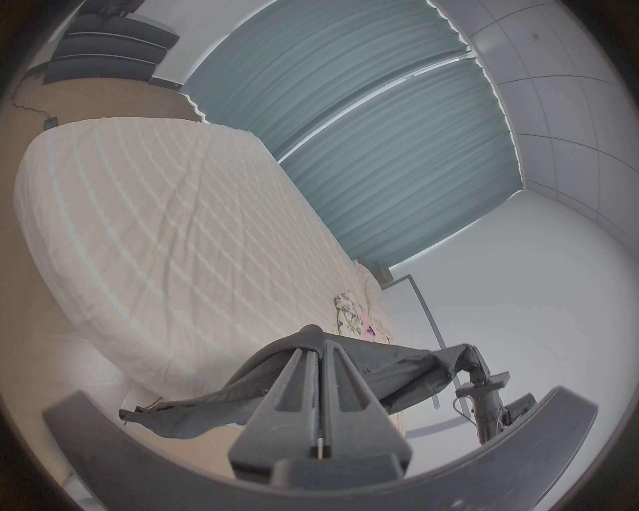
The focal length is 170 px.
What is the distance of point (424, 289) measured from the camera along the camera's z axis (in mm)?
1558

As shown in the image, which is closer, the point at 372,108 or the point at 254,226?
the point at 254,226

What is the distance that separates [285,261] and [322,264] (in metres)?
0.37

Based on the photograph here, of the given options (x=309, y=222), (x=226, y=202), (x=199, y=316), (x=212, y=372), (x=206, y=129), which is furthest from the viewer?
(x=309, y=222)

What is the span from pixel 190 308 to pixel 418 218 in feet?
6.96

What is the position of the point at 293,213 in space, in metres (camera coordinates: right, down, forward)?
(-0.160, -0.264, 1.063)

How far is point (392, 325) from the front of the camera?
1416 millimetres

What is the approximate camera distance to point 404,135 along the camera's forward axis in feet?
4.47

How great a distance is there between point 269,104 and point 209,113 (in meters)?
0.72

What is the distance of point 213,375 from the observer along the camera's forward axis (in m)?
0.27

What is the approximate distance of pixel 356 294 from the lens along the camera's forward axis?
1.28m

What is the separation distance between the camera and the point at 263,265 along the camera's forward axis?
1.948ft

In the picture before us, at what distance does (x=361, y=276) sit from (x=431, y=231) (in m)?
1.10

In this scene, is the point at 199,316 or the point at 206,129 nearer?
the point at 199,316

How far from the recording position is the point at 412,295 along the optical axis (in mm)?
1575

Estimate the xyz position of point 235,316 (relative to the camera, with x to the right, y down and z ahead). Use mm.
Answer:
(-212, 155, 399)

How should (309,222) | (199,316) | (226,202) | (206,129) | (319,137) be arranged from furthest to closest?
(319,137) → (309,222) → (206,129) → (226,202) → (199,316)

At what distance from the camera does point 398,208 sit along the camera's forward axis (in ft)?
5.78

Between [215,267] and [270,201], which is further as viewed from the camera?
[270,201]

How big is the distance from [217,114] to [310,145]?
1110 mm

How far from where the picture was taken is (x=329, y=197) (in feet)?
5.83

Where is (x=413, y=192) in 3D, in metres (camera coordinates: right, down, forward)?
(1.014, -0.678, 1.645)

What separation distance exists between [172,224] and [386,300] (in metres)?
1.85
